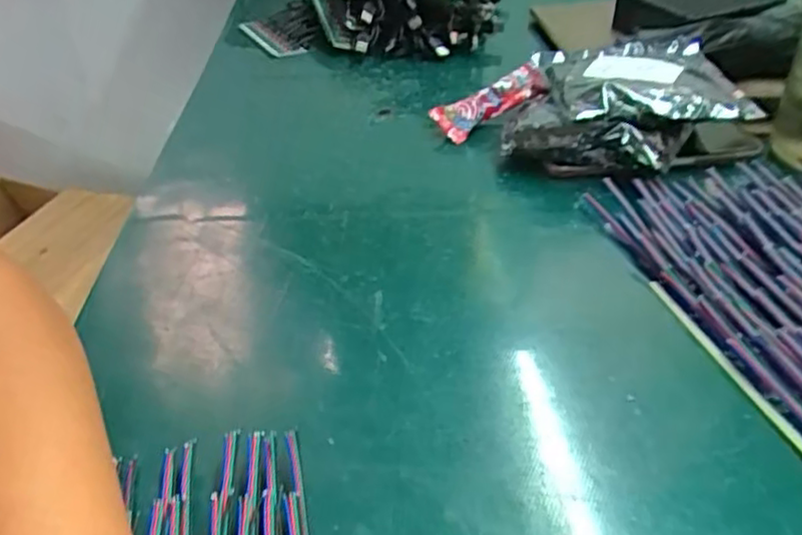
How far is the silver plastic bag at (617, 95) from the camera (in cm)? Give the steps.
Edges: (501, 134), (762, 110)
Actual size ≈ 21.7 cm
Apparent size = √((762 − 501)² + (134 − 110)²) = 262 px
Focal length ≈ 680 px
Depth = focal length × actual size / apparent size = 680 × 21.7 / 262 = 56.3 cm
